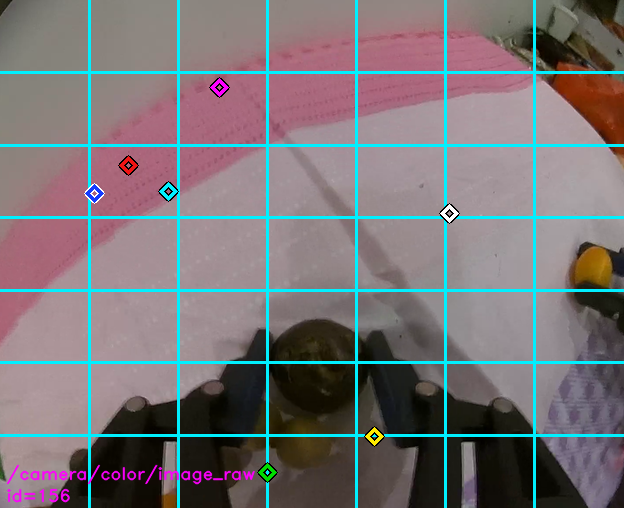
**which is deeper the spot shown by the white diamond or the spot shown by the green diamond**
The spot shown by the white diamond

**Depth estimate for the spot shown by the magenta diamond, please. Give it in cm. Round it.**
Around 21 cm

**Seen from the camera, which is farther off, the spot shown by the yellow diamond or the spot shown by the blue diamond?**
The spot shown by the blue diamond

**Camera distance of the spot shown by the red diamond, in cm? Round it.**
Around 18 cm

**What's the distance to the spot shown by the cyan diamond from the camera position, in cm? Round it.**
Around 16 cm

